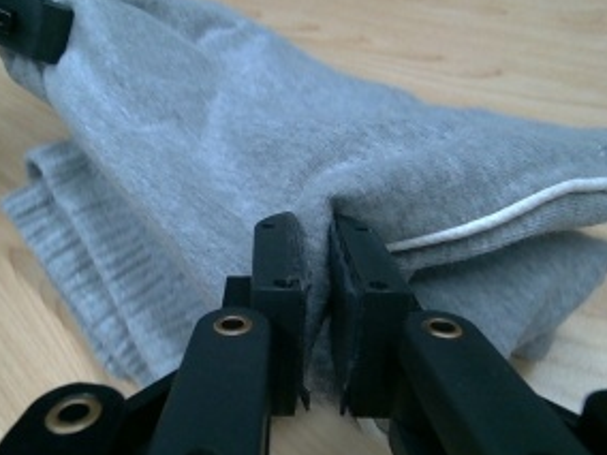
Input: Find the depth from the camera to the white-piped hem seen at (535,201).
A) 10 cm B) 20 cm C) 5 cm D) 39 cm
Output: A
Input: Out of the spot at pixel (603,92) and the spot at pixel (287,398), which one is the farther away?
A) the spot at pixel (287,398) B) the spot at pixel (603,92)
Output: B
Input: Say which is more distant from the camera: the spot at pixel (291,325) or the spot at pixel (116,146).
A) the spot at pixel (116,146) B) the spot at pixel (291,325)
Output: A
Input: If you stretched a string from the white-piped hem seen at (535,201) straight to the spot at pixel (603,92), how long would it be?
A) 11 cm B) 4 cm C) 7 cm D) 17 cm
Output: D
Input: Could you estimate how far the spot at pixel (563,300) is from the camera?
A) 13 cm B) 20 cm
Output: A
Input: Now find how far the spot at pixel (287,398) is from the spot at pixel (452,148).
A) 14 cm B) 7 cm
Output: B
